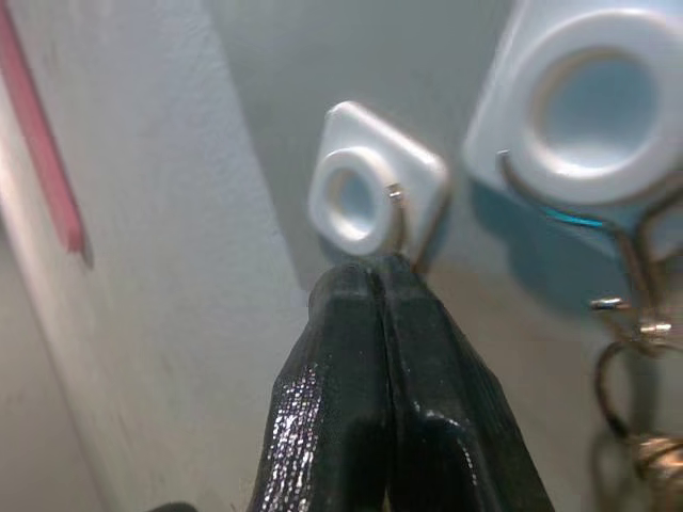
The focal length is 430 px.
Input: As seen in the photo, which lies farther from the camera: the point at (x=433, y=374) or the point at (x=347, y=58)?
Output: point at (x=347, y=58)
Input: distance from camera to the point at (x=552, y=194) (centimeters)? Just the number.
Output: 7.7
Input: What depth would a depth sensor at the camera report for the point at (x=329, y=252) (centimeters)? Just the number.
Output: 14.7
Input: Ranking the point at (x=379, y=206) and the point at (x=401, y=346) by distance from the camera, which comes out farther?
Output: point at (x=379, y=206)
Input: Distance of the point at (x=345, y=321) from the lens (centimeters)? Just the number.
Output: 6.9
